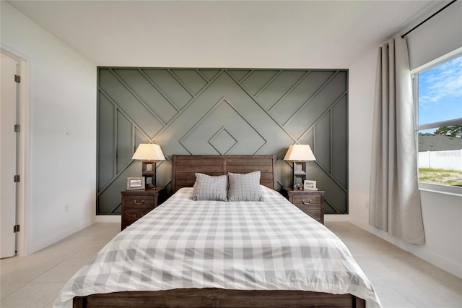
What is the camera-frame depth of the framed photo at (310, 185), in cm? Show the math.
Edges: (303, 185), (316, 185)
True span parallel to the image plane ≈ 21.1 cm
Span in the image = 316 - 303 = 13 px
Focal length ≈ 190 px
Distance = focal length · true span / span in the image = 190 · 21.1 / 13 = 308.4 cm
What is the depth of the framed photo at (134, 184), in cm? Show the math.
Edges: (127, 183), (145, 183)
True span parallel to the image plane ≈ 28.6 cm
Span in the image = 145 - 127 = 18 px
Distance = focal length · true span / span in the image = 190 · 28.6 / 18 = 301.9 cm
